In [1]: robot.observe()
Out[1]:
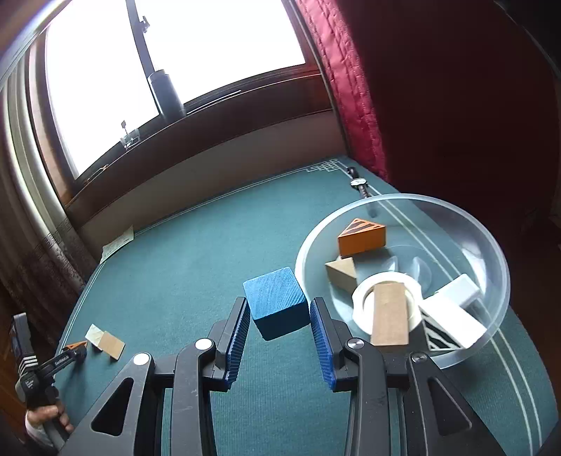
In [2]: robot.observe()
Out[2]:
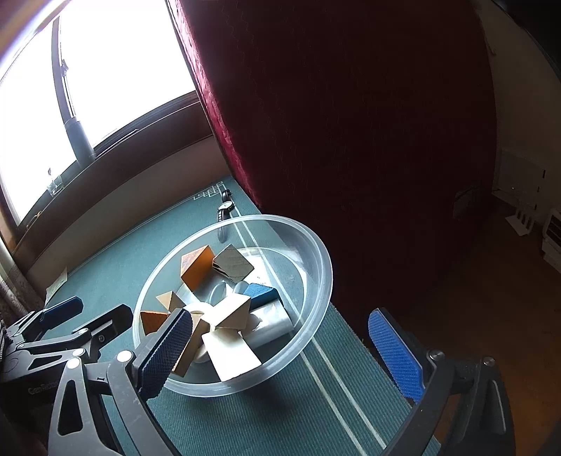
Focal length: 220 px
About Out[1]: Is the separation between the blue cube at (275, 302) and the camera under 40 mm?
No.
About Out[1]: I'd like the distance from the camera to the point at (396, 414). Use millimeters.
108 mm.
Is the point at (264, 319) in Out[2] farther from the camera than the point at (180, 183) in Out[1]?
No.
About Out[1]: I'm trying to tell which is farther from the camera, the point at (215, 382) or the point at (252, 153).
The point at (252, 153).
